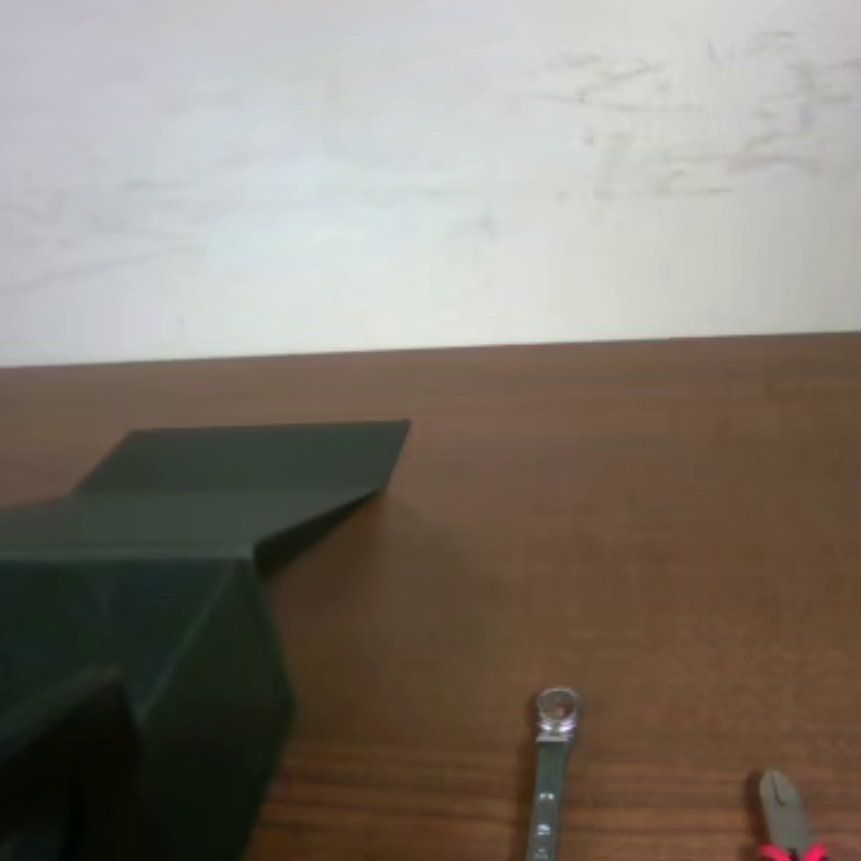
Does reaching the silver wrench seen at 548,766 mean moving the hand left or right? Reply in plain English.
To bring the tool in line with the silver wrench seen at 548,766, nudge it right.
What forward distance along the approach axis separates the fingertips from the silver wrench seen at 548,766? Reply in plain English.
Ignoring sideways offset, the silver wrench seen at 548,766 is ahead of the fingertips along the gripper's axis by 148 mm.
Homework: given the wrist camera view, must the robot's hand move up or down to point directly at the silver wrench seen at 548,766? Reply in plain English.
To aim directly at the silver wrench seen at 548,766, the end effector must shift, in its own camera frame, down.
